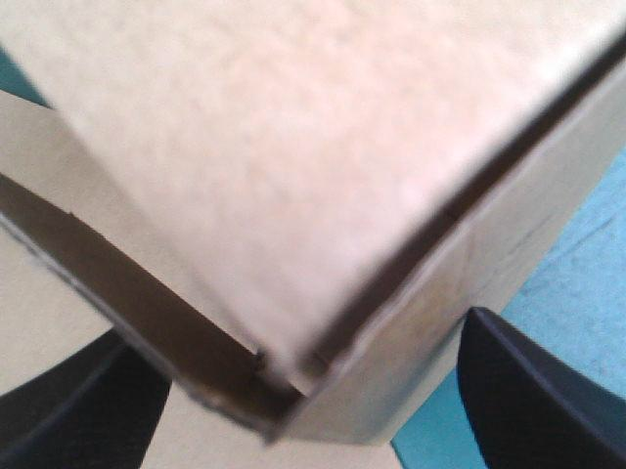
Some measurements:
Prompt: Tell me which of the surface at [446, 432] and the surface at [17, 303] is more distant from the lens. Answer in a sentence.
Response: The surface at [17, 303] is deeper.

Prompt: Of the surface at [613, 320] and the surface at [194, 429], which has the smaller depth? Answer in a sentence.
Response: The surface at [613, 320] is in front.

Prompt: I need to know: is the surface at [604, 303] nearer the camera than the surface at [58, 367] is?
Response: Nope.

